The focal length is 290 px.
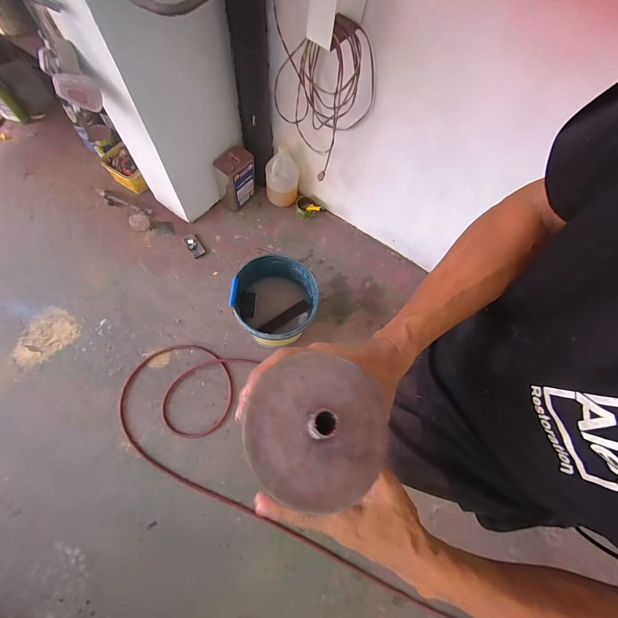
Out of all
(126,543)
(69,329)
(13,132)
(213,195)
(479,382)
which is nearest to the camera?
(479,382)

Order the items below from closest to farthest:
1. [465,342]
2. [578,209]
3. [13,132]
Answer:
[578,209] → [465,342] → [13,132]

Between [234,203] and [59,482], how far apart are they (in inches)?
52.94

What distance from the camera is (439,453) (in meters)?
0.428

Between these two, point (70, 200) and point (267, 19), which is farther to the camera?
point (70, 200)

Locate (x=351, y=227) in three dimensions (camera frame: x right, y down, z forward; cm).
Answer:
(22.3, -42.8, 152.5)

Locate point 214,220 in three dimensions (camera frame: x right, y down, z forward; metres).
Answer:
(-0.492, -0.460, 1.508)

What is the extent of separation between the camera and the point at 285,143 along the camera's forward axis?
4.164ft

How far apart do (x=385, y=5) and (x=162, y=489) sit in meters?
1.709

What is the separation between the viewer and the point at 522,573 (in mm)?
284

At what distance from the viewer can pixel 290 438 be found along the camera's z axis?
0.189 m

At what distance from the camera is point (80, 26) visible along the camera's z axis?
0.780 m

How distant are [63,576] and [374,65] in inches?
77.40

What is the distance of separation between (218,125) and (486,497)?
1.533 meters

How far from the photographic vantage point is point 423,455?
444 mm

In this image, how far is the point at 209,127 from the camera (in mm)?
1262

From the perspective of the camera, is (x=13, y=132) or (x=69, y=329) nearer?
(x=69, y=329)

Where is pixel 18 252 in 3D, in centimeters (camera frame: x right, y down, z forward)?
(-137.5, -26.5, 137.2)

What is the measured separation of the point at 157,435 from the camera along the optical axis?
1.125 meters

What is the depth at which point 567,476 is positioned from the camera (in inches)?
9.62

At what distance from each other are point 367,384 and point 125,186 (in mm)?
1805

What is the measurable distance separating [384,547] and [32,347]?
1551 millimetres

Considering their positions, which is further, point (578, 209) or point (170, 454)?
point (170, 454)
